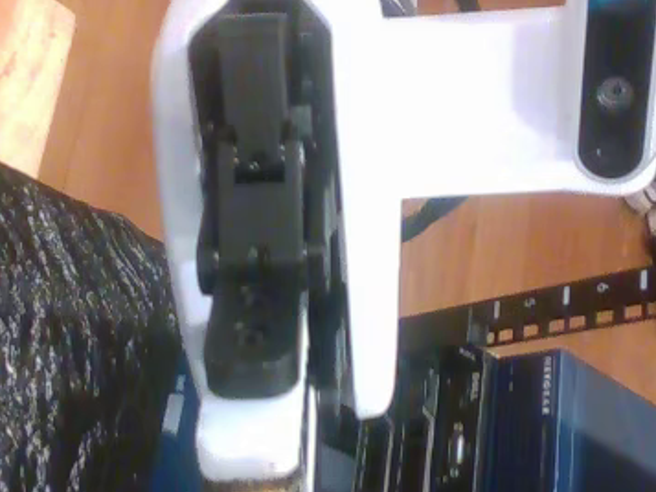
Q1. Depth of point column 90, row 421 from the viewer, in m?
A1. 0.616

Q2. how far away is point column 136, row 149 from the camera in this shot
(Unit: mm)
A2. 1823

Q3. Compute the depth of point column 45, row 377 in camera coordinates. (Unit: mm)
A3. 597

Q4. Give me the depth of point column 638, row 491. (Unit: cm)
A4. 61.2

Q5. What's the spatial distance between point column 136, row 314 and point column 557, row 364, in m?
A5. 0.241

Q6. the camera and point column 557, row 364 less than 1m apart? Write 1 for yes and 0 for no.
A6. 1

